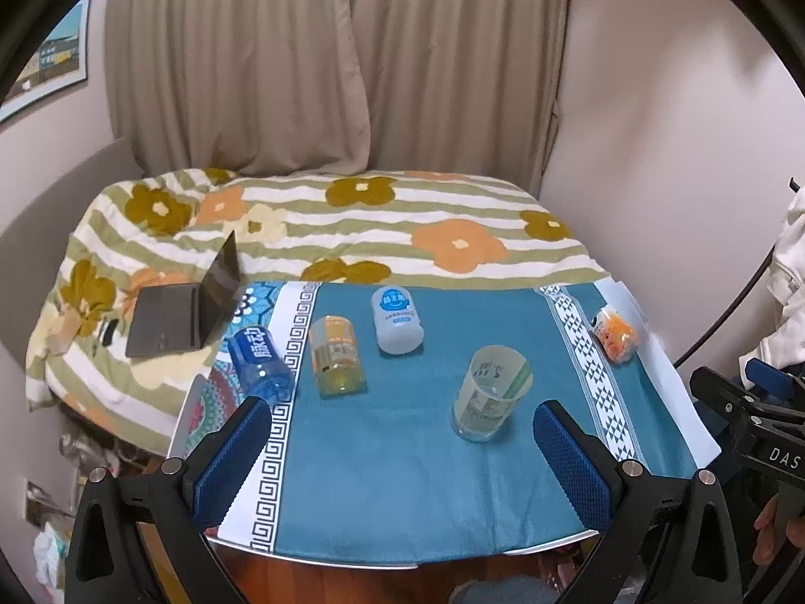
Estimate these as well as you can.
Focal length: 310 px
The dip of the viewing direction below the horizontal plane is 43 degrees.
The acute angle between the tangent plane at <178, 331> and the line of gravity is 74 degrees.
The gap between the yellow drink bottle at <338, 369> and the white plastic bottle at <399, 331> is 3.0 cm.
